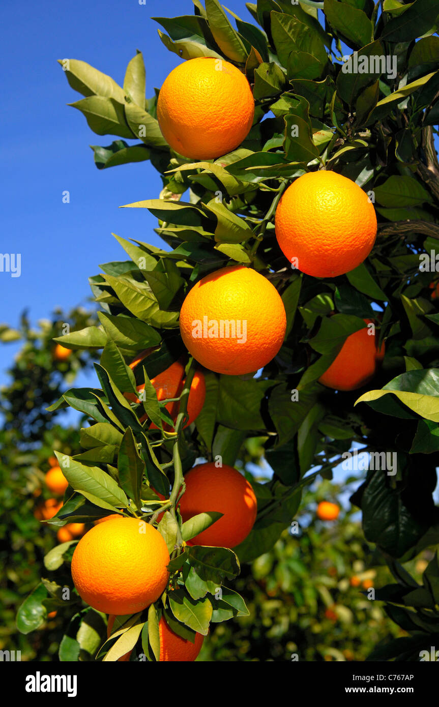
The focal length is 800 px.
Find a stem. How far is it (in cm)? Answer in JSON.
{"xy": [177, 445], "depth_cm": 61.3}
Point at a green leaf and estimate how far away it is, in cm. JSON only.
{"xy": [130, 467], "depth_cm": 58.2}
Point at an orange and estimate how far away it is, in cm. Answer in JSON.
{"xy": [233, 320], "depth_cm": 57.4}
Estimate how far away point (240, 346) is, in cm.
57.7
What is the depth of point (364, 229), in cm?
58.6
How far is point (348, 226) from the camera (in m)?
0.576
